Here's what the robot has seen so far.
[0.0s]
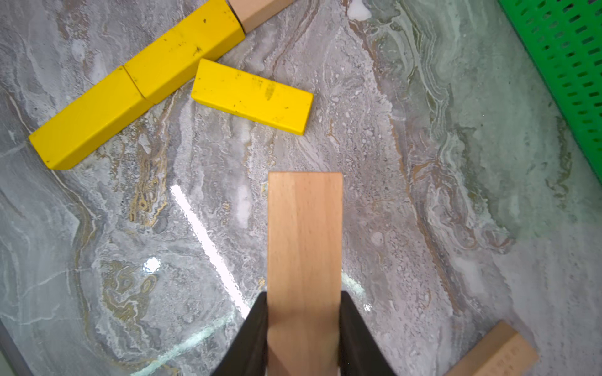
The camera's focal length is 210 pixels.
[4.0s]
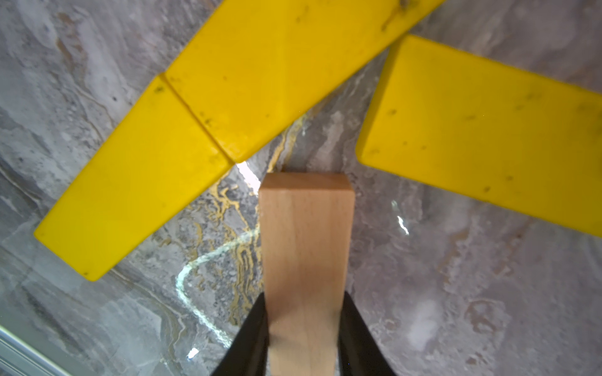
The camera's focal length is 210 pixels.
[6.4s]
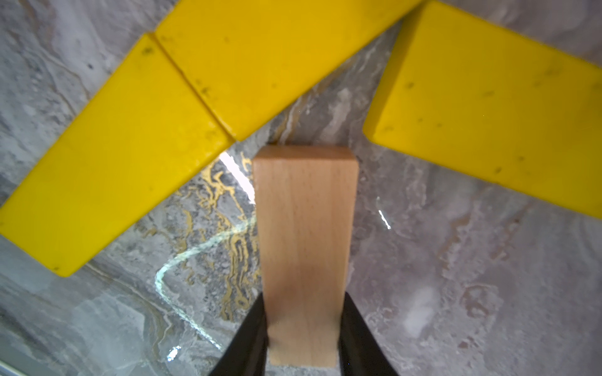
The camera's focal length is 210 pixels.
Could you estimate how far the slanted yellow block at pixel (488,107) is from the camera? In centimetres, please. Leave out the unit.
5.0

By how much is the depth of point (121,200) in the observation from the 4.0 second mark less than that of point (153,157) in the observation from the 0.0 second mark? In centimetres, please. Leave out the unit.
10.4

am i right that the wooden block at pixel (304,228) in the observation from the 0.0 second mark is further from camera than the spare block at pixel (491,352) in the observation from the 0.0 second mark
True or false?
False.

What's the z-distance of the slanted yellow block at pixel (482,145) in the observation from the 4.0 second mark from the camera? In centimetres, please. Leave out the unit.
5.4

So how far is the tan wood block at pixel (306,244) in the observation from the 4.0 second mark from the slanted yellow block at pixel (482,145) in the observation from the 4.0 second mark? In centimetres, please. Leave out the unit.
5.5

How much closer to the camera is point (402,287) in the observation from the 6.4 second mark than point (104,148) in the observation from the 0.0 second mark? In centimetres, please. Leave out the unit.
8.4

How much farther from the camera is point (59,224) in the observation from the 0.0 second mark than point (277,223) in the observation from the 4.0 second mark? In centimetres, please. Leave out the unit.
11.0

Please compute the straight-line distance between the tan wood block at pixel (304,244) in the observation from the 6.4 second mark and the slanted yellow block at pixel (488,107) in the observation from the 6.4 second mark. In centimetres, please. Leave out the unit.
5.9

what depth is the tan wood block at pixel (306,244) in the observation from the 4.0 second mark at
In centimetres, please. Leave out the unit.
7.1

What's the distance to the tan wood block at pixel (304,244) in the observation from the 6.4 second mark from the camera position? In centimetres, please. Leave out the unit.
6.8

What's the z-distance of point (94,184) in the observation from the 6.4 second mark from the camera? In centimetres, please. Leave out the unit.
6.4

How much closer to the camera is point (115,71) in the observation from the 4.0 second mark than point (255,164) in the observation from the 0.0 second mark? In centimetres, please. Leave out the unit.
10.5

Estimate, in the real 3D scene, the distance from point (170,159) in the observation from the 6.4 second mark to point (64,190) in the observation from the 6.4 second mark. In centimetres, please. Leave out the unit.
3.8

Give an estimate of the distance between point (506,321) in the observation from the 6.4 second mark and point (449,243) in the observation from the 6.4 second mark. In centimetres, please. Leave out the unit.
5.5

